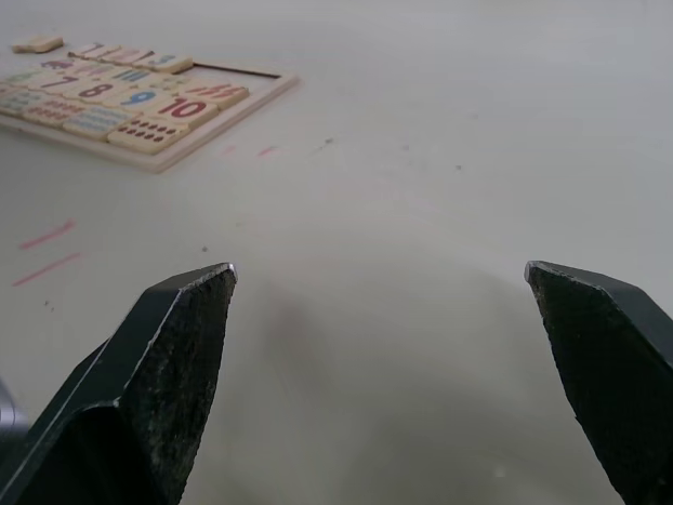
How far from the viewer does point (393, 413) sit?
4.14 inches

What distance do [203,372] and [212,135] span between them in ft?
0.563

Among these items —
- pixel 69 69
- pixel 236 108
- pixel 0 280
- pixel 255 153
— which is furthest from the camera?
pixel 69 69

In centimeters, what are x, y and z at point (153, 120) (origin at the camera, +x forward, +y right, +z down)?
(23.0, -10.1, -7.3)

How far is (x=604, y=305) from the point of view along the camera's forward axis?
7.2cm

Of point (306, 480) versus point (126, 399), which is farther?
point (306, 480)

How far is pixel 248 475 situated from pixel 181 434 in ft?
0.107

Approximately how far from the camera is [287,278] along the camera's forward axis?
5.61 inches

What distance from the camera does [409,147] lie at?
0.671 ft

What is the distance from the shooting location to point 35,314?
13.8 cm

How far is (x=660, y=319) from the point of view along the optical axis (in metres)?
0.066

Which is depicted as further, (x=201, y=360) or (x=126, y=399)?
(x=201, y=360)

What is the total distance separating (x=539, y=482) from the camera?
0.083 metres

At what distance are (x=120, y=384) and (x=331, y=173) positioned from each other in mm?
148

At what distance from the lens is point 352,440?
10.1 centimetres

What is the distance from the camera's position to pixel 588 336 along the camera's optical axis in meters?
0.077

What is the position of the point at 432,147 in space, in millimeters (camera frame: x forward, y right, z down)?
(203, 46, -51)

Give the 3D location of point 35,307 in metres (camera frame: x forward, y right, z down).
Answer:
(0.140, -0.101, 0.019)

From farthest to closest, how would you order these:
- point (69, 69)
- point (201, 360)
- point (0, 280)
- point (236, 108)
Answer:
point (69, 69) → point (236, 108) → point (0, 280) → point (201, 360)

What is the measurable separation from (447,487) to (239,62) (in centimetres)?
30.4

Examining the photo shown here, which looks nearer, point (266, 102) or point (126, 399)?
point (126, 399)

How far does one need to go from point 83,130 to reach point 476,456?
0.241 meters
